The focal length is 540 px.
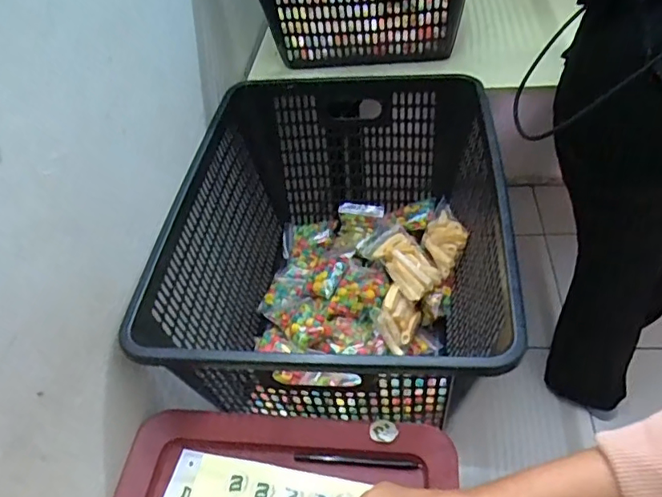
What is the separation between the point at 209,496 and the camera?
603 mm

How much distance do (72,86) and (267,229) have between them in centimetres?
55.9

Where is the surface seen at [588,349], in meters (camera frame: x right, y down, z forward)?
(0.585, 0.230, 1.225)

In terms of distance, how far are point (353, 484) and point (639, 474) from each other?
1.103 ft

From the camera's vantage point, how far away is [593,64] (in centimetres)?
83.8

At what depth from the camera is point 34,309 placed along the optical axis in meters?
0.481

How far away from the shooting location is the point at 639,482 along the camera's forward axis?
31.7cm

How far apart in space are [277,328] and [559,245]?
114.7 cm

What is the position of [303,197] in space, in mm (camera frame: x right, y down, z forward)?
(-55, -101, 1076)

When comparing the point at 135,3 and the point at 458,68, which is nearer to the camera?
the point at 135,3

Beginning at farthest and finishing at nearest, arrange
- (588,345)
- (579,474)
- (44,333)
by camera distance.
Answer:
(588,345)
(44,333)
(579,474)

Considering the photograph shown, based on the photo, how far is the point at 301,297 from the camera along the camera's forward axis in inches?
37.38

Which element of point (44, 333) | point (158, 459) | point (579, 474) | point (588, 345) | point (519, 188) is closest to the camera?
point (579, 474)

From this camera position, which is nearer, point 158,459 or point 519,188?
point 158,459

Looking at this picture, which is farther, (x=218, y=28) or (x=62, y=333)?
(x=218, y=28)

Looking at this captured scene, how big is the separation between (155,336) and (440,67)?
2.162 feet

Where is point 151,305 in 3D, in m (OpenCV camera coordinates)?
(-0.214, 0.068, 0.649)

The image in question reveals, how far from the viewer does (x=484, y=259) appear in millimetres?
742

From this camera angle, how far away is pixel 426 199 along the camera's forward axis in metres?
1.043

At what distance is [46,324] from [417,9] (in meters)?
0.722

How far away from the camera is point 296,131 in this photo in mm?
1003

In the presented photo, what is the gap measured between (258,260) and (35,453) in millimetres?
569

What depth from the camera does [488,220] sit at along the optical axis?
730mm
